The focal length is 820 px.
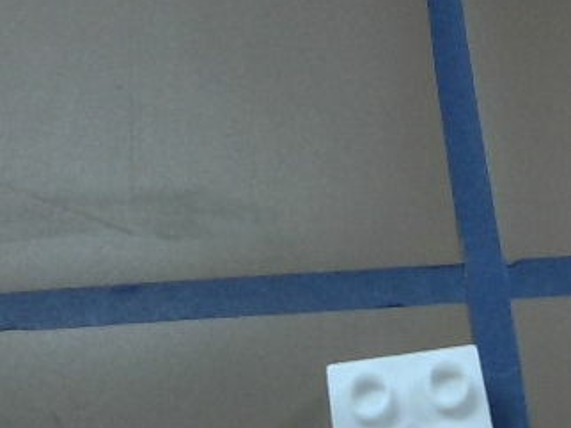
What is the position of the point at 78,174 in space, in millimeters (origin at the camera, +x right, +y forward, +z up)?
(-53, 221, 10)

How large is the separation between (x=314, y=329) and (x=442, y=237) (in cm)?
3.9

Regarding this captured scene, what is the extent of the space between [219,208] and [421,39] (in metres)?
0.074

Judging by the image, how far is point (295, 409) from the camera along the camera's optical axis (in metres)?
0.189

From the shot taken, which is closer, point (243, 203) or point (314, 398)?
point (314, 398)

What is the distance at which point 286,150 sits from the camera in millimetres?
218

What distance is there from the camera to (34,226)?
0.708 ft

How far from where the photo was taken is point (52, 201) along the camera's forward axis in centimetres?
21.8

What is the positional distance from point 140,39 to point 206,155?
1.70 inches

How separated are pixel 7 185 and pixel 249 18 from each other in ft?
0.260

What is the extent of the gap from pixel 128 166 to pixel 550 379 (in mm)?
118

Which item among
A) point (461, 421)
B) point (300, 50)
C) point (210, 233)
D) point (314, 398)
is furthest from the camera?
point (300, 50)

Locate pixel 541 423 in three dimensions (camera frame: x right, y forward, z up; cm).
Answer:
(5.7, 18.1, -4.7)

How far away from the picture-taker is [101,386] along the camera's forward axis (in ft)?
0.644

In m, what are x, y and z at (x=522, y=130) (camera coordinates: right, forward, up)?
(0.062, 0.212, 0.022)

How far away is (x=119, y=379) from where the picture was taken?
19.6cm

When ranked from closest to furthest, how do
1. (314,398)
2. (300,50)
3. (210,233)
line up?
(314,398) < (210,233) < (300,50)

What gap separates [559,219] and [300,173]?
67 mm

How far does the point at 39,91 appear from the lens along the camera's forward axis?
23.3cm

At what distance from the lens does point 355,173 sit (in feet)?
0.697

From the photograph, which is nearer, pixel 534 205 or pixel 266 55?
pixel 534 205

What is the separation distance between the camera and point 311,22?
0.234 meters

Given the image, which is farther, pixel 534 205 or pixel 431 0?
pixel 431 0
